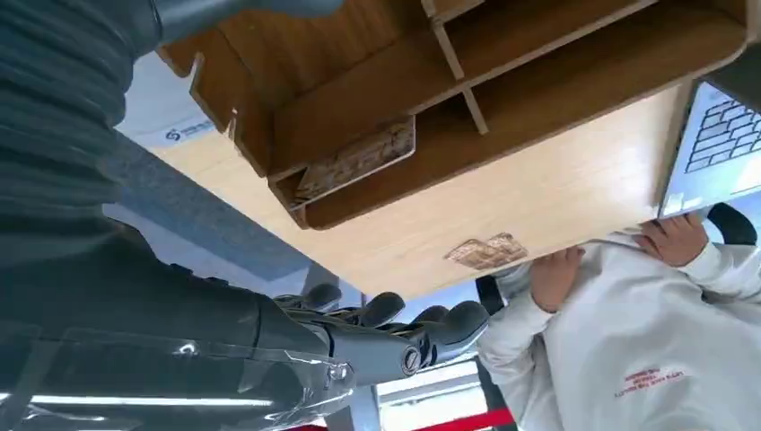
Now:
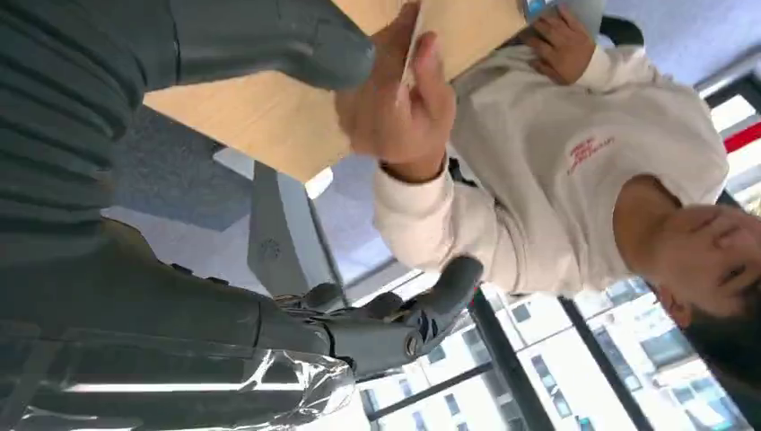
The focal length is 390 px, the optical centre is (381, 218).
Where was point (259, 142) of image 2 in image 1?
[360, 271]
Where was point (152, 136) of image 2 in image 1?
hidden
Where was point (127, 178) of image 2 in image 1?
[203, 217]
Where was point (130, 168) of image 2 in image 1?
[208, 210]
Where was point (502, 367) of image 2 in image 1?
out of view
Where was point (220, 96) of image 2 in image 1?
[342, 236]
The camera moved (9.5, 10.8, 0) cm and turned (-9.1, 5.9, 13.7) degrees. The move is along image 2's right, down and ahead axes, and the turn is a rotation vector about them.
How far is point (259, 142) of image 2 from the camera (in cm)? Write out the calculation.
In image 1: (360, 271)
Lens distortion: small
Corrected for the turn = (360, 271) rotated by (9.1, -5.9, -13.7) degrees = (326, 218)
Disparity in y = 218 − 142 = 76 px
Pixels from centre = 218 − 218 = 0 px
Depth = (focal length × move down − pixels from centre × move ahead) ÷ disparity = (390 × 10.8 − 0 × 0) ÷ 76 = (4212 − 0) ÷ 76 = 4212 ÷ 76 = 55.4 cm
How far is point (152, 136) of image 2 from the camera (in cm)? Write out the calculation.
In image 1: hidden, so can't triangulate
Estimated depth ≈ 143.9 cm
